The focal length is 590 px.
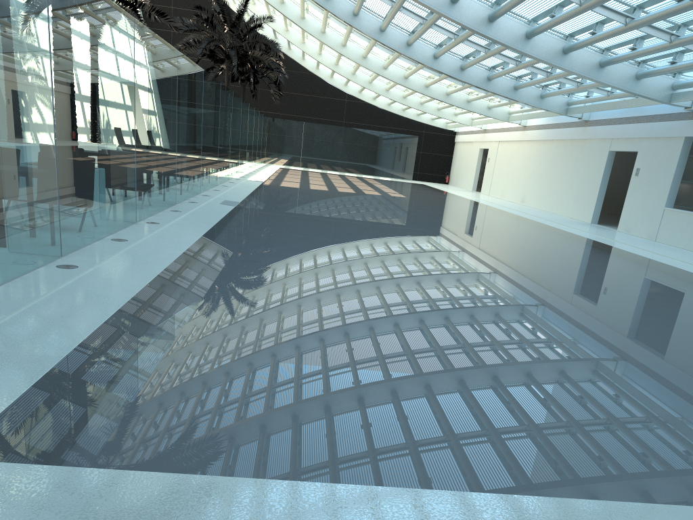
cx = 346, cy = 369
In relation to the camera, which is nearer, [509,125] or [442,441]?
[442,441]

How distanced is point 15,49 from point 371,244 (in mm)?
5795

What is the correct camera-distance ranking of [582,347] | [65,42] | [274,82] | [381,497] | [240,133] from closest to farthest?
[381,497]
[582,347]
[65,42]
[240,133]
[274,82]

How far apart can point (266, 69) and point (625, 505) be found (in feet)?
111

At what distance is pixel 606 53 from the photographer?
545 inches

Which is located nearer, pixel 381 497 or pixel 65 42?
pixel 381 497

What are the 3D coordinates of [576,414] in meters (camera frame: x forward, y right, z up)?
(3.72, 1.45, -0.28)

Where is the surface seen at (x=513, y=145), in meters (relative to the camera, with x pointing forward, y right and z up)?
(27.26, 7.71, 10.34)

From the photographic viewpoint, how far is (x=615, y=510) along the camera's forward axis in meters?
2.67

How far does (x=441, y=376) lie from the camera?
13.4 feet

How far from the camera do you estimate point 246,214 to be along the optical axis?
1142 centimetres

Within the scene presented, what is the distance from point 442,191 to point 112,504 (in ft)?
95.5

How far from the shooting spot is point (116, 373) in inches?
138

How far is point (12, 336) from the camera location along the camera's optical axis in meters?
3.81

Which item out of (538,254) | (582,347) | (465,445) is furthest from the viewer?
(538,254)

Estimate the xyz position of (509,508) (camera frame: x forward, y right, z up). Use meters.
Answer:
(2.58, 0.71, -0.61)

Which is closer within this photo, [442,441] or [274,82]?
[442,441]

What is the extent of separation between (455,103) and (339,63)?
7.95 m

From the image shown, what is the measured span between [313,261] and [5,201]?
3.70 m

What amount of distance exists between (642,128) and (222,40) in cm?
1672

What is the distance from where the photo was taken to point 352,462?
9.26 ft

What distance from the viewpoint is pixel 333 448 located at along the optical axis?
9.61 ft

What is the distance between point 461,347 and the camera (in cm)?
479
